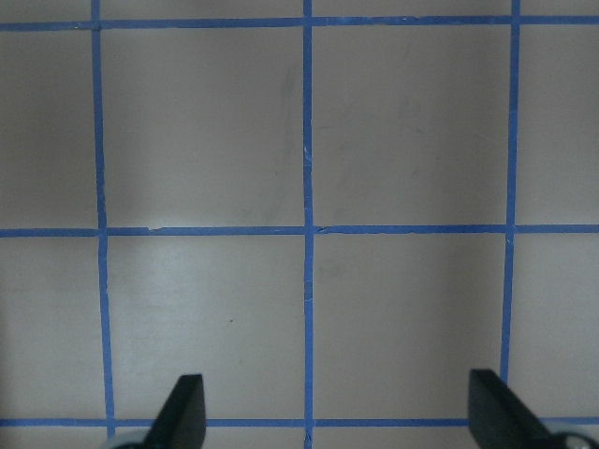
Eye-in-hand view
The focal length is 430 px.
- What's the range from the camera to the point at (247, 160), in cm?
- About 50.7 cm from the camera.
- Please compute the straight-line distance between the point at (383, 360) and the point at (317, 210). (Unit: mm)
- Looks like 199 mm.
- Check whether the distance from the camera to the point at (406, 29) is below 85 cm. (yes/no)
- yes
